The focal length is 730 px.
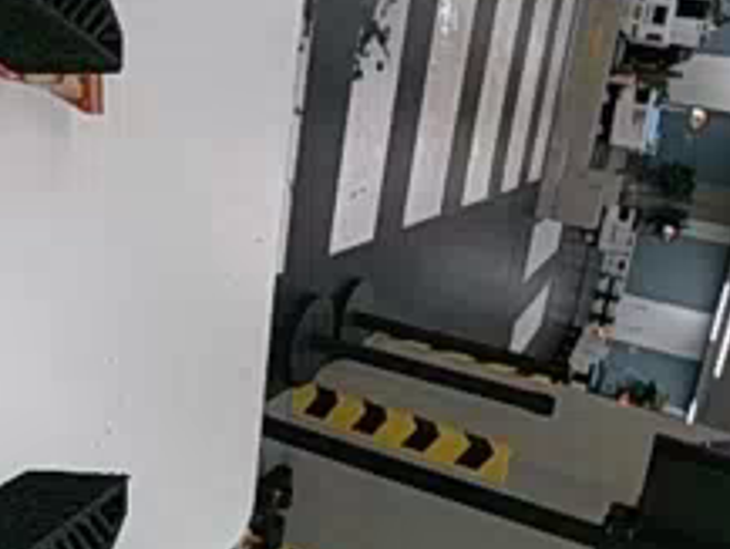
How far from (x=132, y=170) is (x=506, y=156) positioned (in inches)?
177.86

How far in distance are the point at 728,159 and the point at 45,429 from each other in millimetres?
12987

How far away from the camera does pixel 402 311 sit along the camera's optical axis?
11.684 ft

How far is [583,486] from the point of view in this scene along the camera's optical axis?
225.9cm

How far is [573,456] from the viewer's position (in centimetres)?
244.4

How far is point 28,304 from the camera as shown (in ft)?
1.391

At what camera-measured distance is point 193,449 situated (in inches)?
24.62

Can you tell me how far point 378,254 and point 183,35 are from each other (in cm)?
260.4

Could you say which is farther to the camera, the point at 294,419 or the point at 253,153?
the point at 294,419

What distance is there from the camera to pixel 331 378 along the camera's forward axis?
107.05 inches

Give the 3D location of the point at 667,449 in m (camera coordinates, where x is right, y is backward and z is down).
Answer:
(0.646, -1.530, 0.374)

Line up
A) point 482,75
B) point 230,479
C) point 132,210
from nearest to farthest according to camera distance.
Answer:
point 132,210
point 230,479
point 482,75

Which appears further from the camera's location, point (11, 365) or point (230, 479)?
point (230, 479)

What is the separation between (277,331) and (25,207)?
6.605 feet

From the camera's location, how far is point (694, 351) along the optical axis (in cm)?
1219.3

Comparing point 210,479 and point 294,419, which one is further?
point 294,419

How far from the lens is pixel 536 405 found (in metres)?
2.276

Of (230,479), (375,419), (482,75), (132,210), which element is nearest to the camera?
(132,210)

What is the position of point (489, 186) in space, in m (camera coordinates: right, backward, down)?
(0.794, -4.625, -0.557)

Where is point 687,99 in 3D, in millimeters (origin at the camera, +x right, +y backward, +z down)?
(5385, -11895, -2920)

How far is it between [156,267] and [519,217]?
5.413 meters

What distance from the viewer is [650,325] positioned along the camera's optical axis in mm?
12425

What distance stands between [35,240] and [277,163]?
25.7 centimetres
